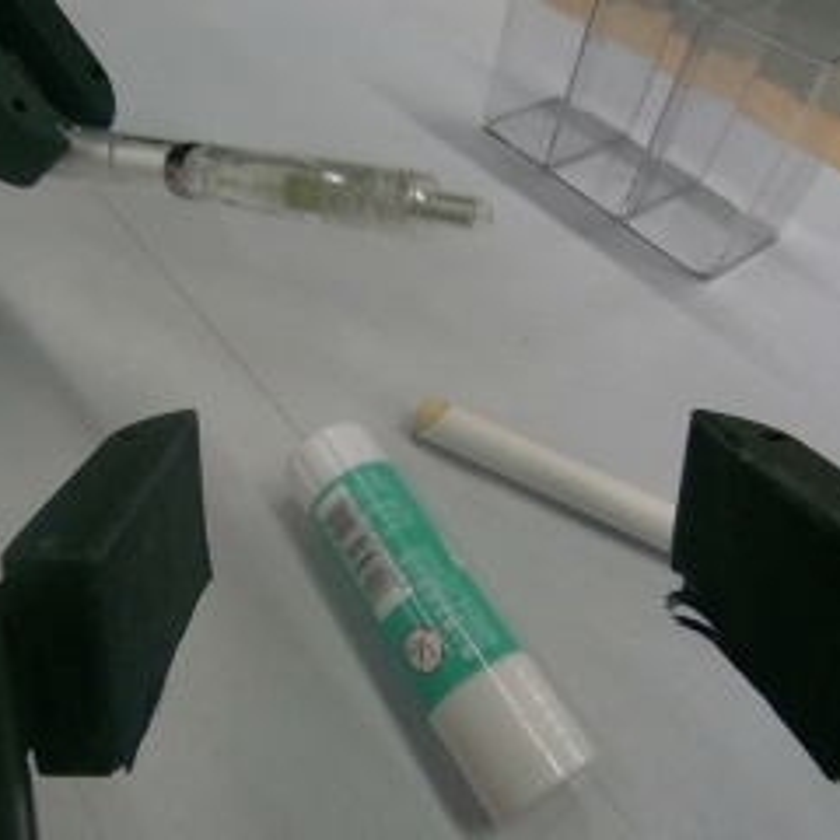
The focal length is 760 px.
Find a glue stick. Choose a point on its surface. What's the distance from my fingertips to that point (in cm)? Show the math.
Where the fingertips would meet: pixel (433, 463), depth ~ 11.2 cm
Glue stick: pixel (439, 617), depth ~ 16.4 cm
Ahead = object depth - fingertip depth = 16.4 - 11.2 = 5.2 cm
Right of the fingertips ~ 0.5 cm
Down from the fingertips ~ 3.6 cm
Distance = sqrt(ahead**2 + right**2 + down**2) = sqrt(5.2**2 + 0.5**2 + 3.6**2) = 6.3 cm
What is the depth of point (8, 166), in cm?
16.2
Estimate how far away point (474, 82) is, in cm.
37.0
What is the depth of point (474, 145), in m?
0.333
